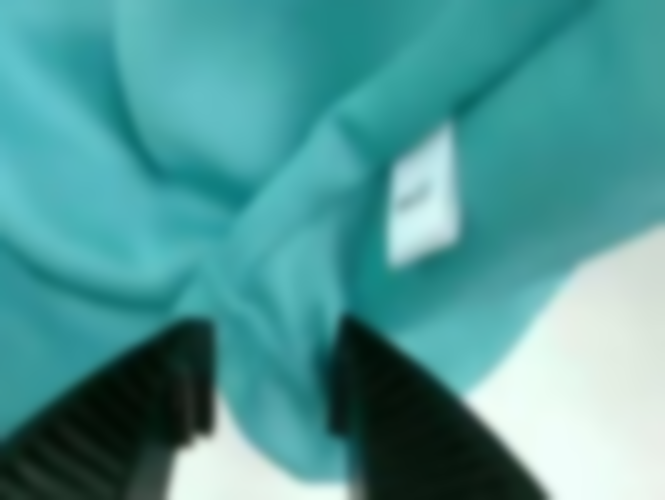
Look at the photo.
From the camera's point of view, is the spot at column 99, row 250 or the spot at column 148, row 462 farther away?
spot at column 99, row 250
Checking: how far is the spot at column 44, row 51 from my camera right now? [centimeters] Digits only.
14.6
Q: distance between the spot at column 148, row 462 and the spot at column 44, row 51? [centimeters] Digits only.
8.5
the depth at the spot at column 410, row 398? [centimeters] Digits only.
11.1
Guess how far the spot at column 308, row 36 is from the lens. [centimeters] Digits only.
14.4
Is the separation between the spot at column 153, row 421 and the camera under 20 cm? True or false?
true
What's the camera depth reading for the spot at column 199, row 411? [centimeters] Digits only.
12.3
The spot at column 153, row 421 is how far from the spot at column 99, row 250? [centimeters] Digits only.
5.5
